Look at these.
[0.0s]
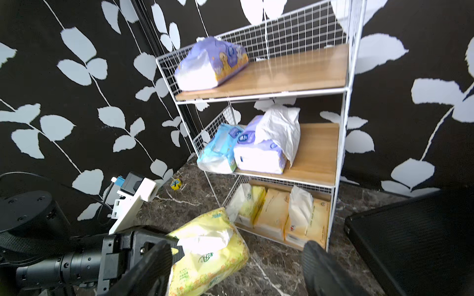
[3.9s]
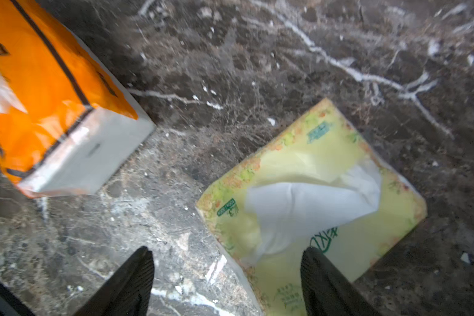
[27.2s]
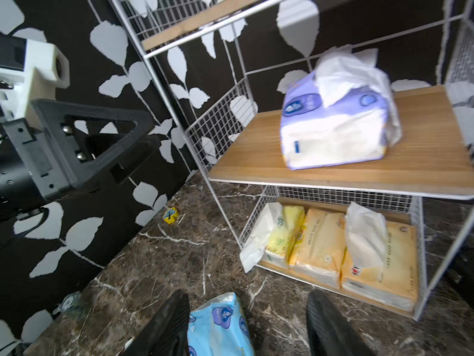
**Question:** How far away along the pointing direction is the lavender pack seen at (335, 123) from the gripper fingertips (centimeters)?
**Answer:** 12.9

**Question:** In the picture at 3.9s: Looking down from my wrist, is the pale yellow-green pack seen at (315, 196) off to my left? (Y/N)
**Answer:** N

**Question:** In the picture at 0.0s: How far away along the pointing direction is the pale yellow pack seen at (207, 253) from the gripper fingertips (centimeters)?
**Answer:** 9.3

